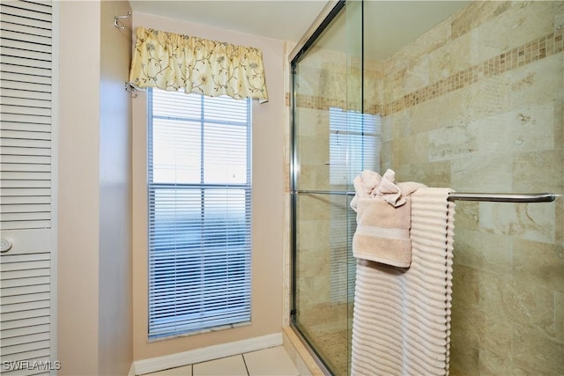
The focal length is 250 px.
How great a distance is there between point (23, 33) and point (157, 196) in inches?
37.8

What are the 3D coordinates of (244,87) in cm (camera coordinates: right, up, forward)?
(-26, 70, 175)

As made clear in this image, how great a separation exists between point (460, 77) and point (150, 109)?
193 cm

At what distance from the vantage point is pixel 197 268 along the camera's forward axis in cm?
173

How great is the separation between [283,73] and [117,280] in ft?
5.67

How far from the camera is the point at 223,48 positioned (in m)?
1.72

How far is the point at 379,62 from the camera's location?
1.86 m

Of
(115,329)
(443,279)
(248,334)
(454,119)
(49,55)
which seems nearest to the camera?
(443,279)

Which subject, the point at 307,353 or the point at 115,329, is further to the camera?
the point at 307,353

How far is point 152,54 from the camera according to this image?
1.55 metres

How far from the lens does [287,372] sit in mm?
1625

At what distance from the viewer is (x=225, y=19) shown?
5.51ft

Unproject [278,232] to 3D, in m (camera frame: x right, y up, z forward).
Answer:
(-0.03, -0.34, 1.93)

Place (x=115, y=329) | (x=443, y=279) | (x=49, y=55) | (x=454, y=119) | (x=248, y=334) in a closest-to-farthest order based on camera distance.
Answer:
(x=443, y=279)
(x=49, y=55)
(x=115, y=329)
(x=454, y=119)
(x=248, y=334)

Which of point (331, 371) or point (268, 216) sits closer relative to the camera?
point (331, 371)

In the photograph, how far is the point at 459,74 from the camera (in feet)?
4.97

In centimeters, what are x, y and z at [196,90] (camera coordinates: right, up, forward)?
(-56, 64, 165)

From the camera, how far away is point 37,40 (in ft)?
3.39

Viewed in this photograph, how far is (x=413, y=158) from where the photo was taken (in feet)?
5.85

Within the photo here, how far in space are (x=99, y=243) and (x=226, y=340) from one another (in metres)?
1.16

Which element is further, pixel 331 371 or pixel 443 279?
pixel 331 371

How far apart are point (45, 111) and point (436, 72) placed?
2115mm

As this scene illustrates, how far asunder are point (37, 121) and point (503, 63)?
2191mm
